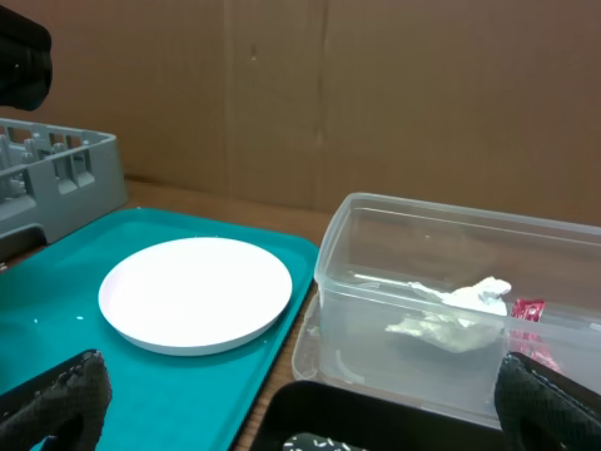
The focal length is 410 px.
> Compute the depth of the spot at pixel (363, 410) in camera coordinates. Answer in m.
~0.268 m.
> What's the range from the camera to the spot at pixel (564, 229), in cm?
~39.7 cm.
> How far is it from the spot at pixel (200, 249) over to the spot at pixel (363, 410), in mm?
~267 mm.
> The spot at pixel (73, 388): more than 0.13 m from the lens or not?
Nope.
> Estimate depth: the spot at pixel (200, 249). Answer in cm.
~46.4 cm.
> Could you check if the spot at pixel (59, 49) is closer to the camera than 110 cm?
Yep.
